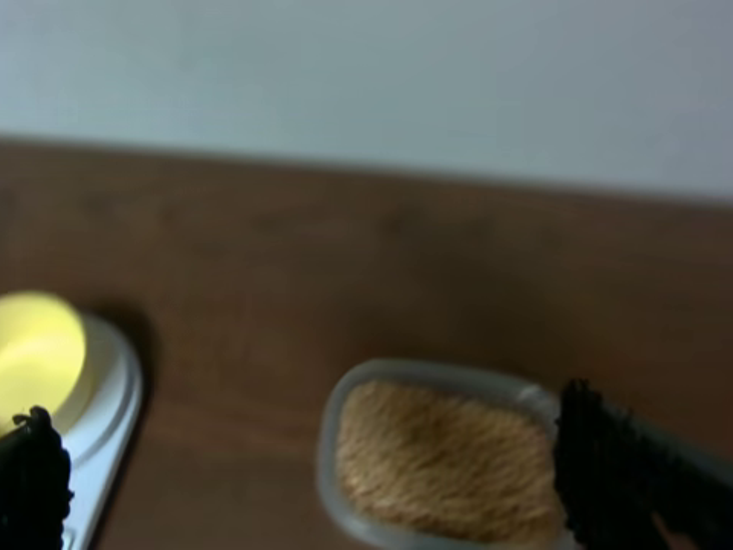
Prompt: Relative to the pale yellow round bowl located at (x=3, y=361), is steering to the right a move away from or toward it?
Response: away from

Prompt: To slide the scale located at (x=95, y=437) to the horizontal centre of the photo, which way should it move, right or left?
Response: right

